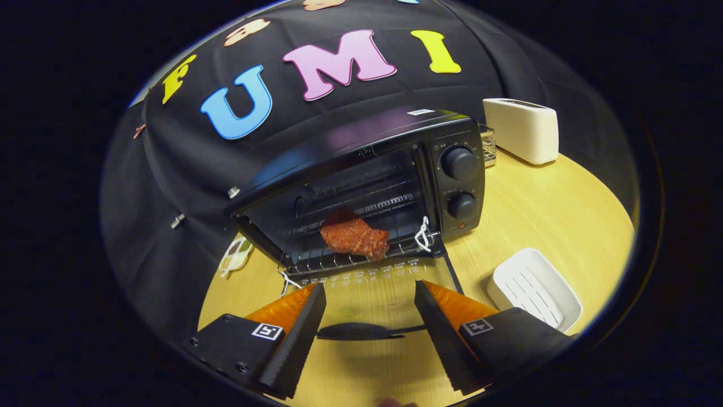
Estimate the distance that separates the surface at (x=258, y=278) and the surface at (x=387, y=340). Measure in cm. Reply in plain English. Straight line: 32.1 cm.
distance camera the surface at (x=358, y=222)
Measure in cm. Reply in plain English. About 23.1 cm.
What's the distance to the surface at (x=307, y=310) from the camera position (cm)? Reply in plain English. Roughly 9.7 cm.
